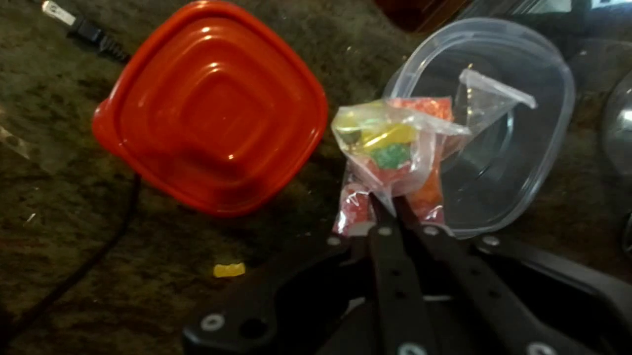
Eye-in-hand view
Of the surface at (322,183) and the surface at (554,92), the surface at (554,92) is higher.
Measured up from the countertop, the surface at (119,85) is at 15mm.
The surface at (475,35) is 86mm above the countertop.
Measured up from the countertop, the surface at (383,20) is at 0mm.
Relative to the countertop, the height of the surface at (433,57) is 86mm.
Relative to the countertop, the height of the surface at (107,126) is 18mm.
